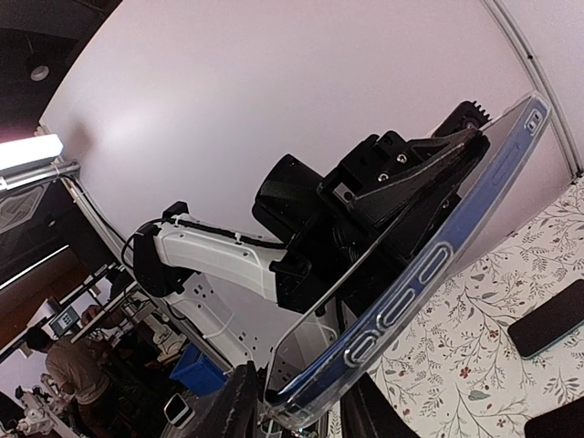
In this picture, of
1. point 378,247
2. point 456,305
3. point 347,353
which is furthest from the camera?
point 456,305

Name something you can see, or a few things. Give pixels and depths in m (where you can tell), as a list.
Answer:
- clear phone case [315,342]
- blue phone [474,219]: 0.078 m

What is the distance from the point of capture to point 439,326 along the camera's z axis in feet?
1.607

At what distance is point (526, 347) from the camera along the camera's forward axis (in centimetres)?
31.3

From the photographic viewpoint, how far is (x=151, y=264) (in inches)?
15.37

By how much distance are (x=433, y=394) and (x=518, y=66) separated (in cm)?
64.9

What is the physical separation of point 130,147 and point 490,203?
28.44 inches

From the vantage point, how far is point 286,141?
0.597 metres

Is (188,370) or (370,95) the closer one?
(370,95)

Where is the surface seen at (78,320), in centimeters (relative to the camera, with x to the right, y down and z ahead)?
(-244.7, 117.7, 283.4)

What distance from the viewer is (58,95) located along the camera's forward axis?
2.010 ft

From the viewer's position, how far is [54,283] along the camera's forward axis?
4030mm

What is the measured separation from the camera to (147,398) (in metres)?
2.872

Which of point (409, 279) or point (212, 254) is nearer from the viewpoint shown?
point (409, 279)

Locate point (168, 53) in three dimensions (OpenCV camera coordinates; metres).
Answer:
(-0.264, -0.347, 0.559)

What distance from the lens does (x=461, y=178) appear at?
129mm

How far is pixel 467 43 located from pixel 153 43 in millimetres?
655

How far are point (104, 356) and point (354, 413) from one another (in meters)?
3.511
